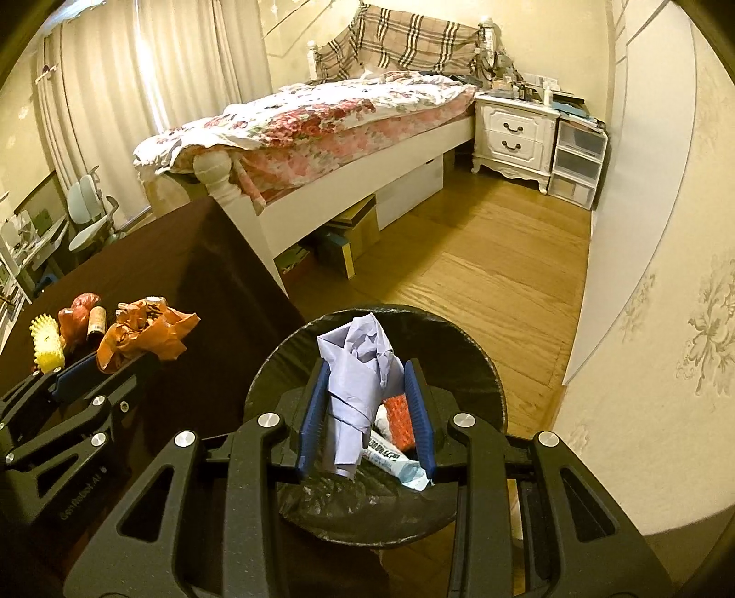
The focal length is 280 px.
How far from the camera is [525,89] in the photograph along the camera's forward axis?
123.3 centimetres

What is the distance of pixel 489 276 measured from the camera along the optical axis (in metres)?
1.013

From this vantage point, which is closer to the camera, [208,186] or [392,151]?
[208,186]

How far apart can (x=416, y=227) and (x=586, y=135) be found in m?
1.215

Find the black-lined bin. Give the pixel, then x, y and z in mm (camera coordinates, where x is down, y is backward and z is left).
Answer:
(276, 364), at (78, -314, 109)

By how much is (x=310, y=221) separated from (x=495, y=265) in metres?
0.729

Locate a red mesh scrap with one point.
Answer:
(398,416)

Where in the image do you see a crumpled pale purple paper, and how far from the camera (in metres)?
[359, 368], 0.111 metres

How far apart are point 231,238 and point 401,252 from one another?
85.0 cm

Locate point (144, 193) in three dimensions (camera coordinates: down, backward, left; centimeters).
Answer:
(-101.9, -197.5, 219.8)

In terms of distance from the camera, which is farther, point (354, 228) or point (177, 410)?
point (354, 228)

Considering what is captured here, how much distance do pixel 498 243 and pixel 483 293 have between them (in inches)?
13.41

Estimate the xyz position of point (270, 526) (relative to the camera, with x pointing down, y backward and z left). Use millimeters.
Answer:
(47, -41, 20)

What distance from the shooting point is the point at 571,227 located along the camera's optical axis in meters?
1.193

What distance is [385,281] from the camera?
3.449 ft

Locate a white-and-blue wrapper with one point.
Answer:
[393,462]

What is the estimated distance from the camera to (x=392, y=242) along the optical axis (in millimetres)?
1212

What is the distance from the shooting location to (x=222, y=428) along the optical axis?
0.703ft

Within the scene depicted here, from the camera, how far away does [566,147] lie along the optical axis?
1.183 m

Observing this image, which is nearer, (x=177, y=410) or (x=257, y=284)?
(x=177, y=410)

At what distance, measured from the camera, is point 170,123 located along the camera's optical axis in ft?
5.991
